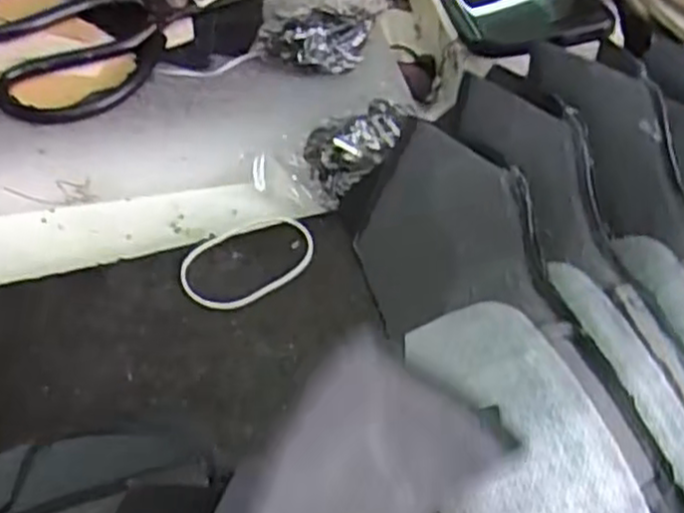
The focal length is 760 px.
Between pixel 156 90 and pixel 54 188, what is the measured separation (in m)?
0.083

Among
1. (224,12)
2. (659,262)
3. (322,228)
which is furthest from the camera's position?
(224,12)

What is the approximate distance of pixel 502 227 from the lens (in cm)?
31.6

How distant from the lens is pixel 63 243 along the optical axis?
0.393m

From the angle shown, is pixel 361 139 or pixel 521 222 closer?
pixel 521 222

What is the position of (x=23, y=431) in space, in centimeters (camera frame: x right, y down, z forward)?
(-12.5, 6.9, 29.8)

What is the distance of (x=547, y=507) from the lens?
23.4cm

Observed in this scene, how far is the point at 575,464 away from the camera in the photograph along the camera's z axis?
0.235m

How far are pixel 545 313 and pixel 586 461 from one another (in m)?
0.056

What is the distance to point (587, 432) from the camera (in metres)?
0.238

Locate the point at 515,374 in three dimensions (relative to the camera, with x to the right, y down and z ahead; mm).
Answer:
(58, 39, 255)

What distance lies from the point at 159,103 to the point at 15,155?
0.081 meters

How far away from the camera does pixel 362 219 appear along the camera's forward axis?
365 mm

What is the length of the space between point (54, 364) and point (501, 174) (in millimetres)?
206

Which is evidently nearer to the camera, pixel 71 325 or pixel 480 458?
pixel 480 458

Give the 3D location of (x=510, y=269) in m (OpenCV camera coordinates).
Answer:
(0.067, 0.005, 0.303)

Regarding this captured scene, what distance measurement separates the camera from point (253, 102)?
0.432 metres

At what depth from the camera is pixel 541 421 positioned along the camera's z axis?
0.242 metres

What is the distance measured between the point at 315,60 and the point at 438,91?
76mm

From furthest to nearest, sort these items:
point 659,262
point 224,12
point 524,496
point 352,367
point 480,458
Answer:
point 224,12 > point 659,262 > point 524,496 > point 480,458 > point 352,367

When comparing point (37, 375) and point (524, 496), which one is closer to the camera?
point (524, 496)

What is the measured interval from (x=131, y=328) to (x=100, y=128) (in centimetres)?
13.4

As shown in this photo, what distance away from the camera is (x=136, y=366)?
32.0 centimetres
